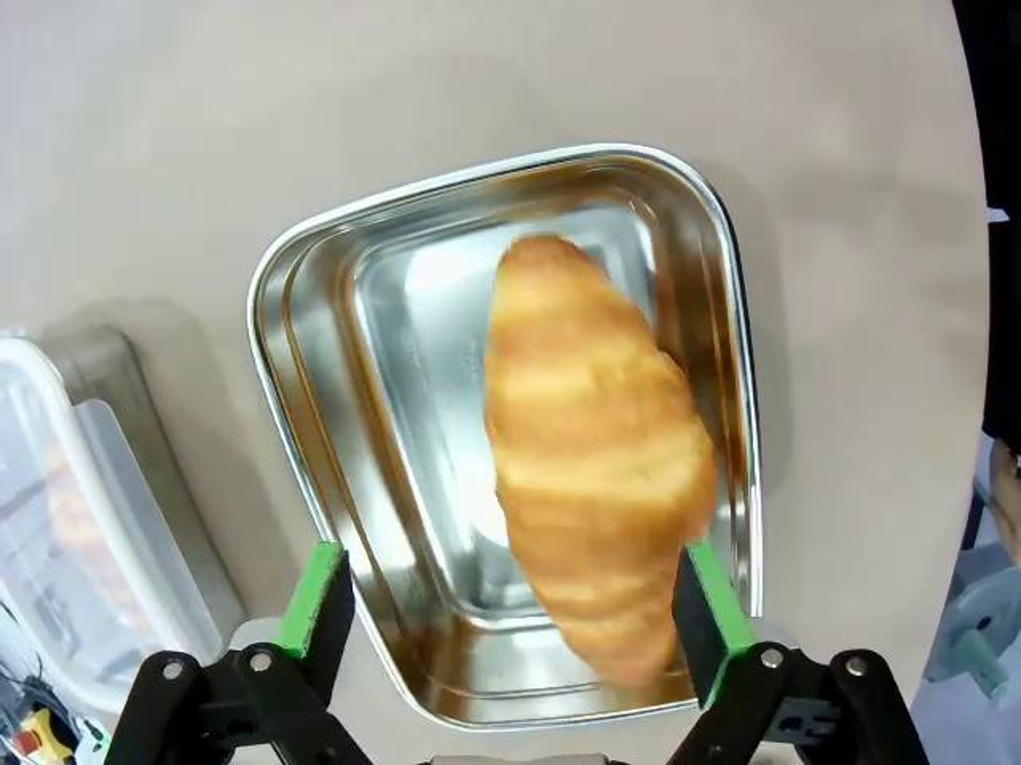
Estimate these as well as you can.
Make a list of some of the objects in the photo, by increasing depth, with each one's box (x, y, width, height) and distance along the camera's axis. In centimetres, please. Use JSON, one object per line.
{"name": "croissant", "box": [485, 236, 230, 449], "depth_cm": 15.0}
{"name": "silver metal tray", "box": [37, 327, 207, 328], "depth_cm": 18.5}
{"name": "silver metal tray", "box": [249, 145, 514, 582], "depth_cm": 19.1}
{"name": "clear plastic container", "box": [0, 338, 225, 376], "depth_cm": 23.7}

